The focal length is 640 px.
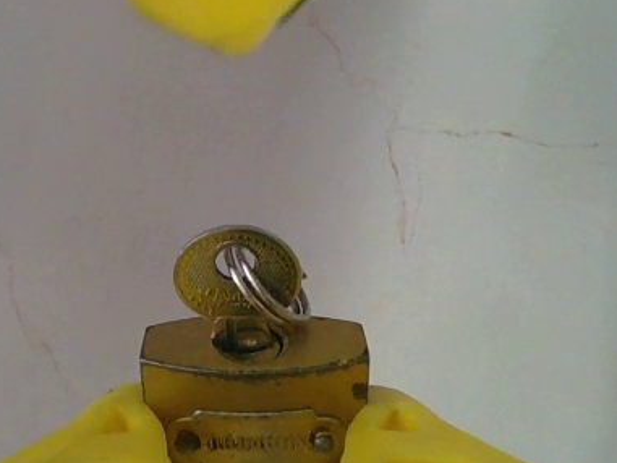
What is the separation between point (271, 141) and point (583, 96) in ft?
0.32

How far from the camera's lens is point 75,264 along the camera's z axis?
0.25 m

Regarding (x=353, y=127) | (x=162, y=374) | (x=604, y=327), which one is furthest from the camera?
(x=353, y=127)

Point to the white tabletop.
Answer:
(574, 295)

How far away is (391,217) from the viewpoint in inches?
7.94

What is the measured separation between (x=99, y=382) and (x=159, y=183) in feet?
0.26

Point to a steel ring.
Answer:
(264, 295)

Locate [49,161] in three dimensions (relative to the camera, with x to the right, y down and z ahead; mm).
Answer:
(-109, -30, 257)

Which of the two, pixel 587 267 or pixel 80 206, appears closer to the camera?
pixel 587 267

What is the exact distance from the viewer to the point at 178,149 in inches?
9.19

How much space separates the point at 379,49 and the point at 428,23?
0.056ft

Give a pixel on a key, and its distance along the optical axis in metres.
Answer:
(222, 274), 0.087 metres

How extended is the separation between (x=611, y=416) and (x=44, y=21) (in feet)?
0.84

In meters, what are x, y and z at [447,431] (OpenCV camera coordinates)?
(0.017, 0.025, 0.082)

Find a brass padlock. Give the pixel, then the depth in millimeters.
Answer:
(251, 444), 81 millimeters

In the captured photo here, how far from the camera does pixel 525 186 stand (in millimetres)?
188

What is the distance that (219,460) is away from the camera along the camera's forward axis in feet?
0.26

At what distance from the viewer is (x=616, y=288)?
17.8cm

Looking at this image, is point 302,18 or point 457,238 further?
point 302,18

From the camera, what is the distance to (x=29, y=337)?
0.832 feet

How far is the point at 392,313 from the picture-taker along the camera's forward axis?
19.9 centimetres
